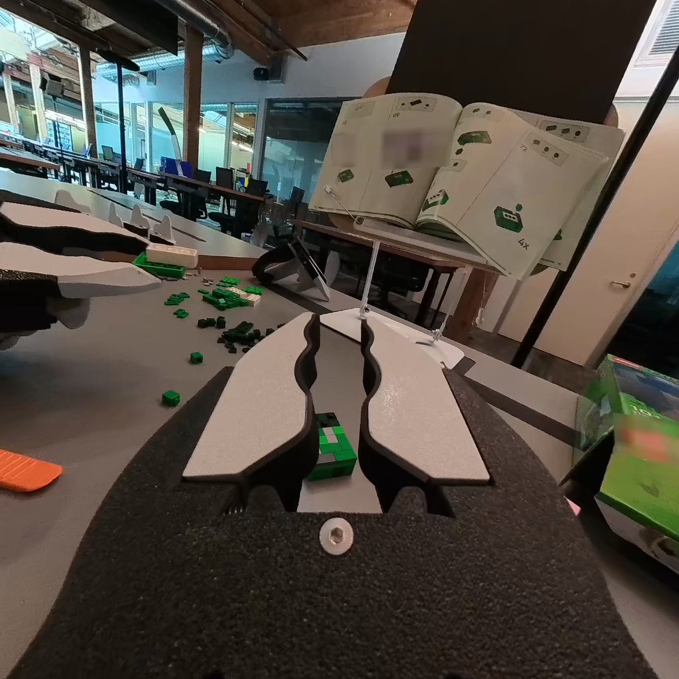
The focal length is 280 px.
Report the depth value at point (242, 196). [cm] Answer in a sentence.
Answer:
Point (242, 196) is at a depth of 300.2 cm.
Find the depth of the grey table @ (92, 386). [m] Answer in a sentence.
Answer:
The estimated depth of the grey table @ (92, 386) from the camera is 0.223 m.
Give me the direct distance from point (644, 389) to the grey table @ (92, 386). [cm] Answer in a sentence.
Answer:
The 3D distance between point (644, 389) and the grey table @ (92, 386) comes to 51.5 cm.
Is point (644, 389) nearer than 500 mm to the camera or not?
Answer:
Yes
